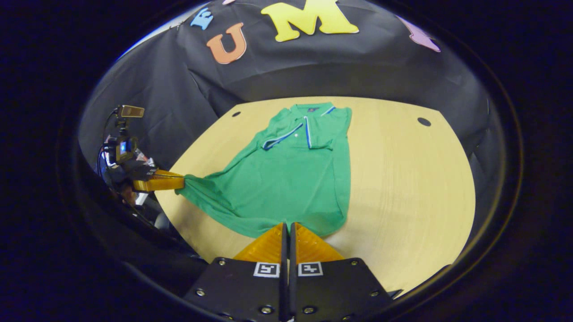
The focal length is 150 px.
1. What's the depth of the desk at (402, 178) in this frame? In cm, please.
22.1 centimeters.
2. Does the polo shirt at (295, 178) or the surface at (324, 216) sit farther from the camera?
The polo shirt at (295, 178).
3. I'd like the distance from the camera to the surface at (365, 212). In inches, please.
8.3 inches.
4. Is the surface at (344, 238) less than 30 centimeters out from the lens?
Yes.
